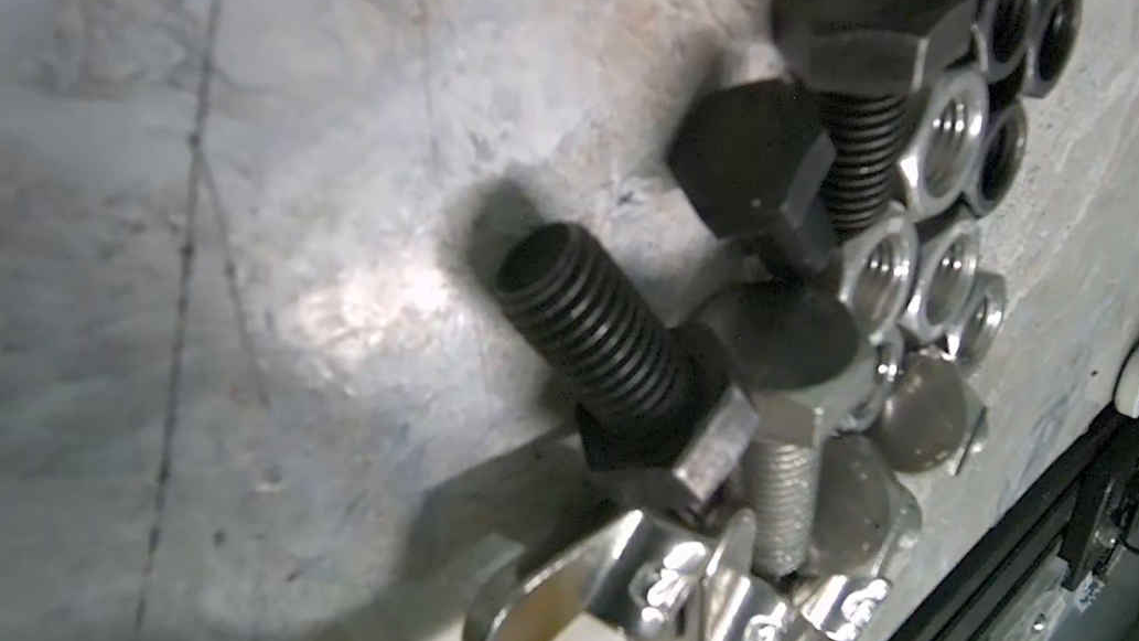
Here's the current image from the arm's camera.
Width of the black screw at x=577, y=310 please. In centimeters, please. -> 1.3
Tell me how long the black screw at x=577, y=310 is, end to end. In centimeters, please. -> 2.9
